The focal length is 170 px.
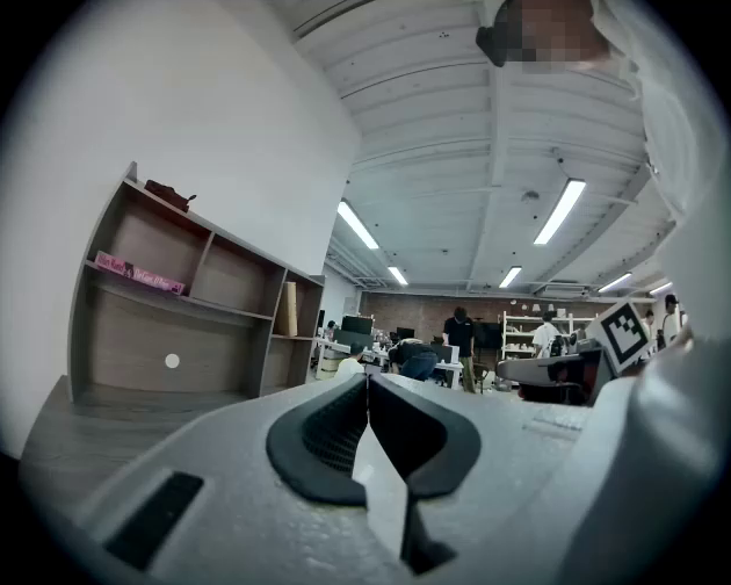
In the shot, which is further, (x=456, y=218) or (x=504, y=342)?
(x=504, y=342)

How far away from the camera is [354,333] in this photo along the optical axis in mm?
3045

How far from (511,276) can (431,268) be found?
193.3cm

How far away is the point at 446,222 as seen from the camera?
102.82 inches

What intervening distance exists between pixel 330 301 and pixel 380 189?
3.365 m

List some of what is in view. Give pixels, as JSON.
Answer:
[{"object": "book", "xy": [137, 274]}]

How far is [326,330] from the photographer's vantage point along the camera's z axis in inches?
137.96

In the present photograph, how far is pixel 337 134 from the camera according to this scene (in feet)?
3.524

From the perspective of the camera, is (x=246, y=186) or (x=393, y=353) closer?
(x=246, y=186)

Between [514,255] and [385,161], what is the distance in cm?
322.6

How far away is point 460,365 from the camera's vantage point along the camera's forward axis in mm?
2284

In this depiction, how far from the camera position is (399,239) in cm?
339.4

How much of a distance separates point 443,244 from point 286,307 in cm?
333.6

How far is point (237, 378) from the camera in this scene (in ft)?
1.982

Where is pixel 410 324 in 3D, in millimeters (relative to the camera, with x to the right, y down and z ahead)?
(1382, 993, 5277)

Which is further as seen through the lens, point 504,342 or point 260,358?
point 504,342

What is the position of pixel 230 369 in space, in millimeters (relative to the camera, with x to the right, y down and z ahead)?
(-553, 319, 582)

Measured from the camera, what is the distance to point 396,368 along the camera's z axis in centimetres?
216.1
